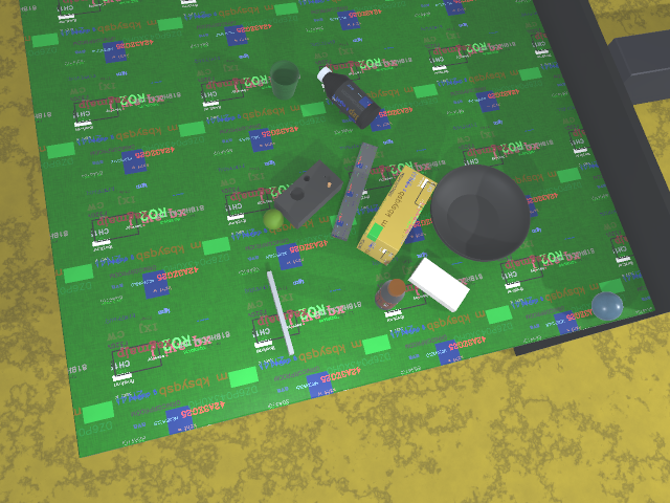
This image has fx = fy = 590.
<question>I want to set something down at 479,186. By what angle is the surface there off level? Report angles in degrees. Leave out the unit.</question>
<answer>28</answer>
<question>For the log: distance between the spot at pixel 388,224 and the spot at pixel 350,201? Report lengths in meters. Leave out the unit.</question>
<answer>0.13</answer>
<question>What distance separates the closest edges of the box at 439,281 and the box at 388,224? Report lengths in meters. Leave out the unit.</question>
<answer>0.05</answer>
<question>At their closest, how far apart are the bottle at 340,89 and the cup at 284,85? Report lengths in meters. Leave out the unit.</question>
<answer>0.04</answer>
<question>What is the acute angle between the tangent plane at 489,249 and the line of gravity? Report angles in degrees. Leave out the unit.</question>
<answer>62</answer>
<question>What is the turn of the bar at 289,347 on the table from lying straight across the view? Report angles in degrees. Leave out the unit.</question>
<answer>73</answer>
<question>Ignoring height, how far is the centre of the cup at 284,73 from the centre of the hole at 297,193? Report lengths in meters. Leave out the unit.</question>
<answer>0.25</answer>
